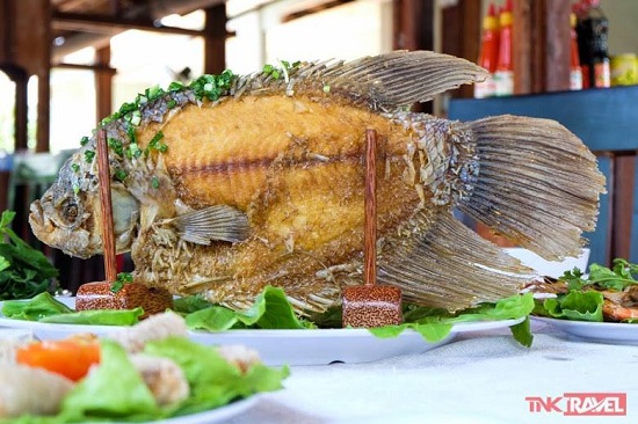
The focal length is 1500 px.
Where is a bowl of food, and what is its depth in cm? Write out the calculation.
Location: (550, 264)
Edges: (505, 249), (587, 264)
Apparent span = sqrt((587 - 505)^2 + (264 - 249)^2) = 83 px
True span: about 7.6 cm
Distance from the camera = focal length * true span / apparent span = 1500 * 7.6 / 83 = 137.3 cm
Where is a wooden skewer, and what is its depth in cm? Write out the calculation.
Location: (370, 292)
Edges: (370, 130), (370, 324)
Apparent span = 324 - 130 = 194 px
True span: about 11.8 cm
Distance from the camera = focal length * true span / apparent span = 1500 * 11.8 / 194 = 91.2 cm
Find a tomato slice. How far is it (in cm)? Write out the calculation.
Location: (62, 356)
Edges: (15, 356), (99, 356)
Apparent span = 99 - 15 = 84 px
True span: about 3.7 cm
Distance from the camera = focal length * true span / apparent span = 1500 * 3.7 / 84 = 66.1 cm
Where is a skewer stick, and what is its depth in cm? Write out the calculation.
Location: (370, 210)
Edges: (369, 285), (371, 130)
Apparent span = sqrt((371 - 369)^2 + (285 - 130)^2) = 155 px
True span: about 9.8 cm
Distance from the camera = focal length * true span / apparent span = 1500 * 9.8 / 155 = 94.8 cm
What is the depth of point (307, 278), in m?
0.989
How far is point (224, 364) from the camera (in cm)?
68.0
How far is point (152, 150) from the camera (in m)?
0.987
